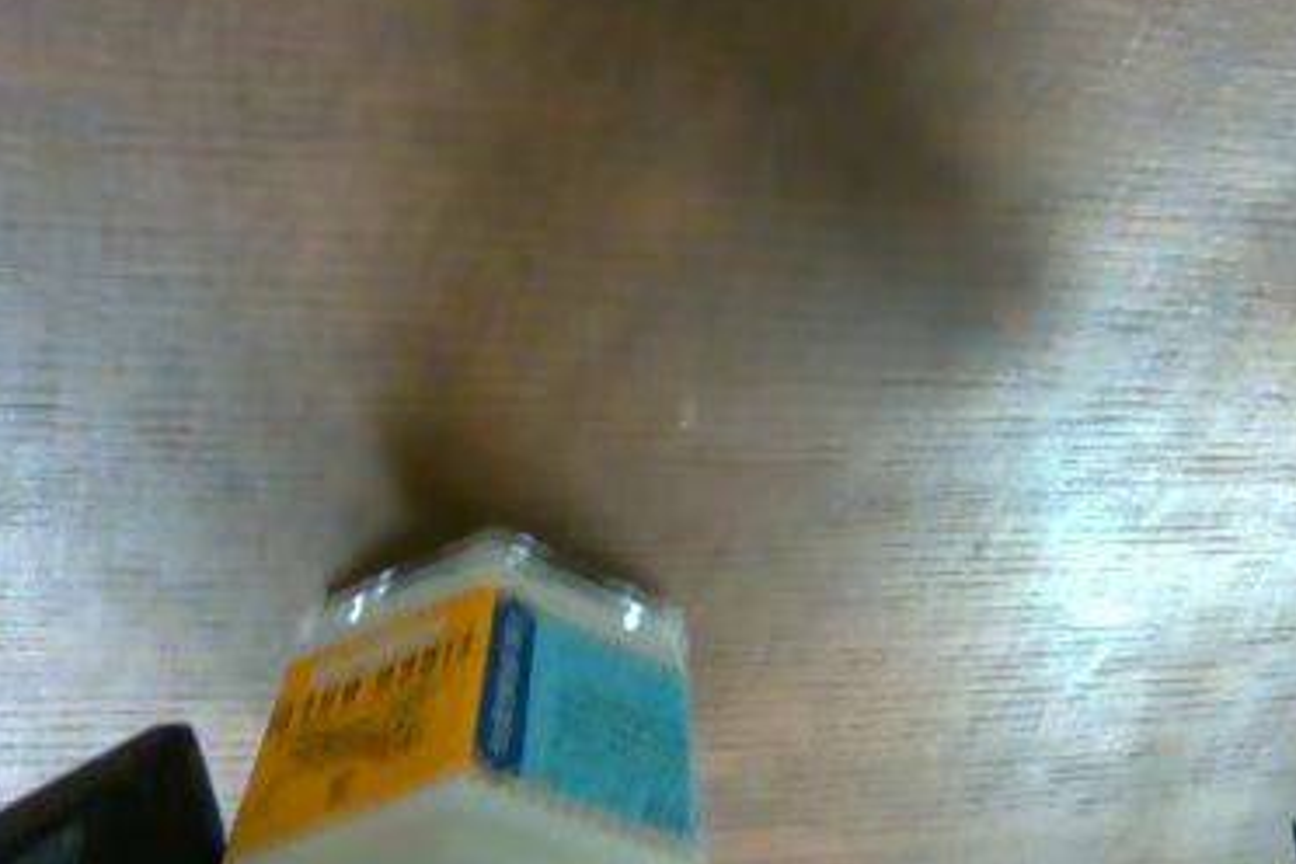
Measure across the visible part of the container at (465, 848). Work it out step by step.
Physical size ≈ 3.8 cm
Edge pixels: (256, 768), (691, 768)
Size in pixels = 691 − 256 = 435 px
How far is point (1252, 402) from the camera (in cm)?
11.7
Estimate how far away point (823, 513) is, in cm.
11.8
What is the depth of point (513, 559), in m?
0.113
